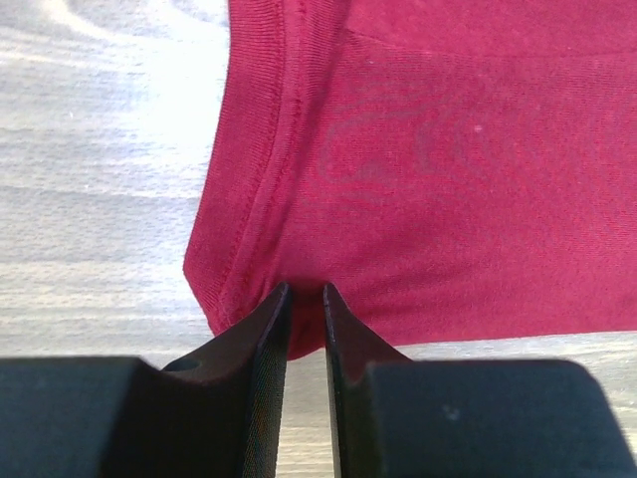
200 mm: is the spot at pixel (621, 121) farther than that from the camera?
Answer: No.
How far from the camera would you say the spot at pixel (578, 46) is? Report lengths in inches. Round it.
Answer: ~5 in.
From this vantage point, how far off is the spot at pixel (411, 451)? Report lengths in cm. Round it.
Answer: ~3 cm.
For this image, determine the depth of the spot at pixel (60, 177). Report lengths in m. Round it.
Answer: ~0.14 m.
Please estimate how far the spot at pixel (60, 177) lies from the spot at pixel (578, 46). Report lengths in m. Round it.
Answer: ~0.19 m.
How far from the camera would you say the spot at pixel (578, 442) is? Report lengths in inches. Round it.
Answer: ~1 in.
